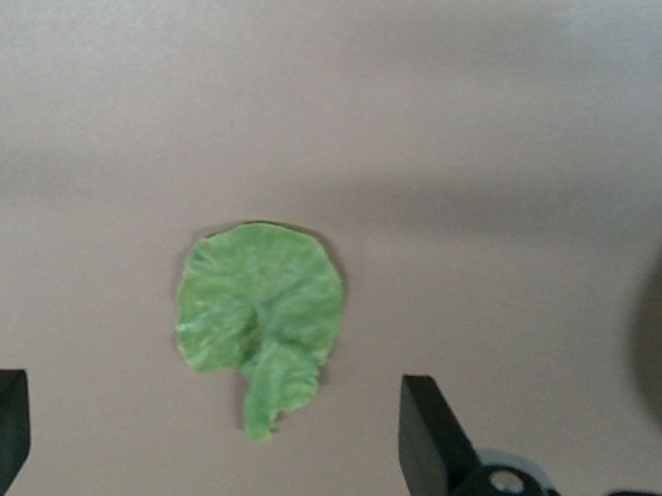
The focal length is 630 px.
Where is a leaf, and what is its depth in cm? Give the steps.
Pixel: (259, 290)
Edges: (200, 239), (318, 379)
Size in pixels = √((318 − 200)² + (379 − 239)²) = 183 px
Actual size ≈ 11.7 cm
Depth = focal length × actual size ÷ size in pixels = 630 × 11.7 ÷ 183 = 40.3 cm
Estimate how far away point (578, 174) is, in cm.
36.6
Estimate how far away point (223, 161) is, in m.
0.38
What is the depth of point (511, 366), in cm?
39.7
